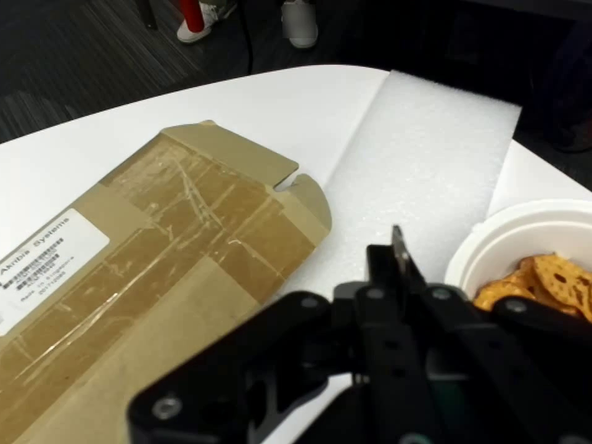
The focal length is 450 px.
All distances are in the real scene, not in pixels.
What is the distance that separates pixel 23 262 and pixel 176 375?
23.2 cm

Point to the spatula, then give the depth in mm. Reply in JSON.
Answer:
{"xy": [402, 254], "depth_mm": 154}

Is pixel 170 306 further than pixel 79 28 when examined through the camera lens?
No

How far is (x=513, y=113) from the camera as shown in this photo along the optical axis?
37.3cm

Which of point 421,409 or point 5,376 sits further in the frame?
point 5,376

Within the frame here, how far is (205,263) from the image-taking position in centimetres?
24.9

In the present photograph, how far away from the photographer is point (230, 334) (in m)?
0.107

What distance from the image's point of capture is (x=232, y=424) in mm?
86

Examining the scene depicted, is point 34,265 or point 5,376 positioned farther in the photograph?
point 34,265

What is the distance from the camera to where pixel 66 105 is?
5.109ft

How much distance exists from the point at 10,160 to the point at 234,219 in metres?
0.249

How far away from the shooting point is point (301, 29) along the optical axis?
5.059 feet

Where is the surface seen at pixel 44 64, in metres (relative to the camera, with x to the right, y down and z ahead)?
(-0.927, -0.581, 1.678)

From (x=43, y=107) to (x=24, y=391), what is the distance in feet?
5.241

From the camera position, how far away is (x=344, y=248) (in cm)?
31.3

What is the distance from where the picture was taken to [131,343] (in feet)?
0.756

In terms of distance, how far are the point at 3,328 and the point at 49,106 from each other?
1.545 m

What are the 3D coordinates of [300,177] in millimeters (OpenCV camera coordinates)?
(3, -28, 288)
